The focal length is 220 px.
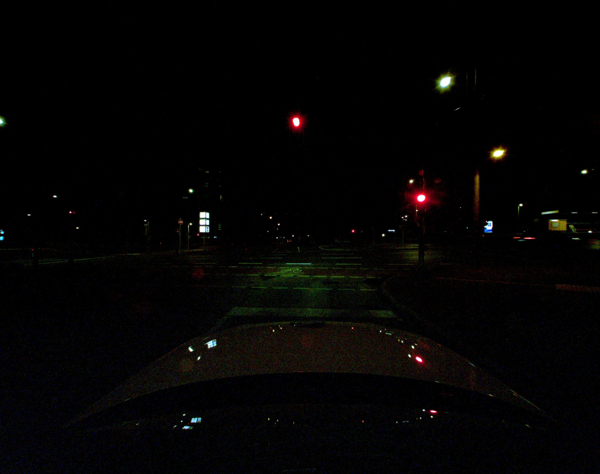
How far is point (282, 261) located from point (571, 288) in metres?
11.9

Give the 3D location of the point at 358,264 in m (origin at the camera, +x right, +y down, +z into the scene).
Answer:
(3.11, 1.64, 12.94)

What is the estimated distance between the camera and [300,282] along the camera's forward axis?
786cm

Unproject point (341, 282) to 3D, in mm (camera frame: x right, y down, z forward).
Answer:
(1287, 1612, 7739)

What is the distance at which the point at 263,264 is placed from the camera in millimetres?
12999

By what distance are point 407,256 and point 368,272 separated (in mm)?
8893

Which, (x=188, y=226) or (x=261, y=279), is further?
(x=188, y=226)

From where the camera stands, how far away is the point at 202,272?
406 inches

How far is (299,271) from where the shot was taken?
1037cm

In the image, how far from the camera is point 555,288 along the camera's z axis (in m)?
5.94

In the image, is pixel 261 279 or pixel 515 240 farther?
pixel 515 240

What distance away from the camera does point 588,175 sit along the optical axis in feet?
208

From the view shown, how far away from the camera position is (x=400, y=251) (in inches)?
819

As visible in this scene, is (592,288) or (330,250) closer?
(592,288)

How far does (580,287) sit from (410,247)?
1963 cm

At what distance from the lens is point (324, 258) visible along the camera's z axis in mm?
16230

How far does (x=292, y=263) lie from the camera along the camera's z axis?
13.4 metres

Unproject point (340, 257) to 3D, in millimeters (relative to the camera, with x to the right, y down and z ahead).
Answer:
(2762, 1629, 17195)

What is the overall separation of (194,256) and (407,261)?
61.8ft

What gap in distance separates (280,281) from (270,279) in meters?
0.59

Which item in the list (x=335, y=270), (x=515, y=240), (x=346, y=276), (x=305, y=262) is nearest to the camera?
(x=346, y=276)

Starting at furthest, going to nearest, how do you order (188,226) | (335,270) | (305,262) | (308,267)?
(188,226), (305,262), (308,267), (335,270)

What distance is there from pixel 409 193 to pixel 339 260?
4073 cm
